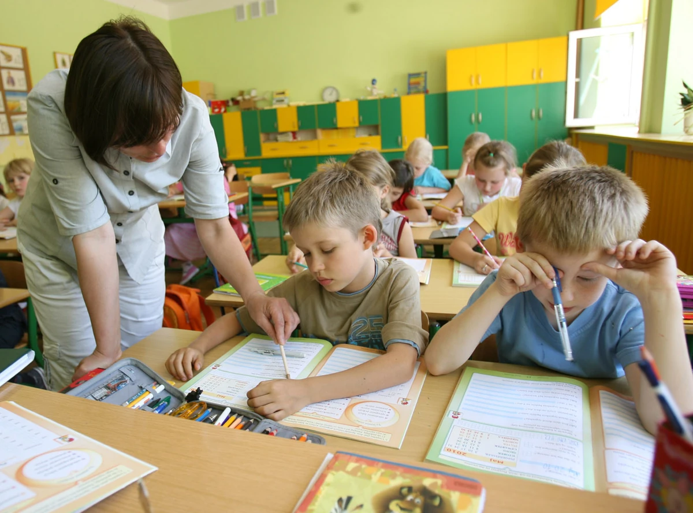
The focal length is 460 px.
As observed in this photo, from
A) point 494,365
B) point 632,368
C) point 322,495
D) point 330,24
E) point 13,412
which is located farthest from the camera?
point 330,24

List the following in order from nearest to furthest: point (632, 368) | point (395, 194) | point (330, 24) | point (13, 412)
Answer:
point (13, 412)
point (632, 368)
point (395, 194)
point (330, 24)

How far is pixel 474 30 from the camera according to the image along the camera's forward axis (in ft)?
21.6

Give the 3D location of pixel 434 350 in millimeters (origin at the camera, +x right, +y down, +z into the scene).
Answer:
(190, 204, 995)

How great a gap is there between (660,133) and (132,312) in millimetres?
4034

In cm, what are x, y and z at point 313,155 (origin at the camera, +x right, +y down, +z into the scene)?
(-54, -163, 742)

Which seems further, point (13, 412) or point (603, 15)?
point (603, 15)

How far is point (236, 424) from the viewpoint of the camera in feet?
2.71

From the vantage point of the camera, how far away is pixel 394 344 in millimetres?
1071

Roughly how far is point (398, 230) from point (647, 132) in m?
3.00

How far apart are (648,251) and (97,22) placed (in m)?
7.90

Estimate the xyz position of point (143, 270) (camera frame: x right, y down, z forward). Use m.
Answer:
(-0.66, 0.05, 1.50)

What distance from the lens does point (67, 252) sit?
1.33 metres

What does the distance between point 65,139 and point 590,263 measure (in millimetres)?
1171

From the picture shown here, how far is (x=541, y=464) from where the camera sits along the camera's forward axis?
690mm

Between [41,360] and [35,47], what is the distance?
5.23 metres

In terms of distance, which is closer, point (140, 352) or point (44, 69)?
point (140, 352)

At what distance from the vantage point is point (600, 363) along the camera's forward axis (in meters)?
0.98

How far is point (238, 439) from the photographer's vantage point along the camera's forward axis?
606 mm

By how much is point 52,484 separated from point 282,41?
26.3ft

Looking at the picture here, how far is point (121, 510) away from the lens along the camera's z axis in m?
0.50

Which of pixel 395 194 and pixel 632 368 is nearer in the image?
pixel 632 368

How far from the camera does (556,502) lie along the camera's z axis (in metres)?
0.47
